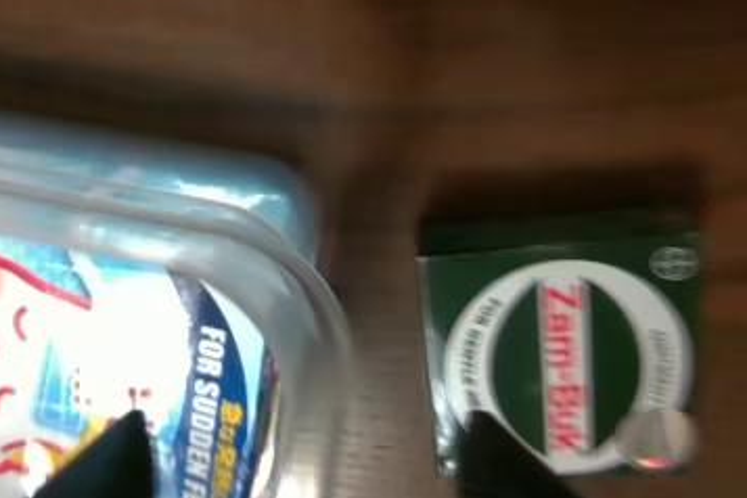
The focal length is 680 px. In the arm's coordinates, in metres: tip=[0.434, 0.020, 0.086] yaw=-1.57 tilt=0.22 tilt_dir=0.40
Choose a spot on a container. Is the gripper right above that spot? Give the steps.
Container: pixel (191, 210)
Where the gripper would land: (338, 267)
Gap right in the image ≈ -0.040 m
Gap up in the image ≈ 0.015 m
Image right, in the arm's axes = (cos(yaw), sin(yaw)) = (cos(-1.57), sin(-1.57)) = (0.001, -1.000)
Image up, in the arm's axes = (-sin(yaw), cos(yaw)) = (1.000, 0.001)
Move = gap right · image right + gap up · image up = -0.040 · (0.001, -1.000) + 0.015 · (1.000, 0.001) = (0.015, 0.040) m
New position = tip + move = (0.434, 0.020) + (0.015, 0.040) = (0.449, 0.060) m
Length of the move = √(0.015² + 0.040²) = 0.043 m
Lined up (within 0.02 m)? 0.043 ≥ 0.02, so no
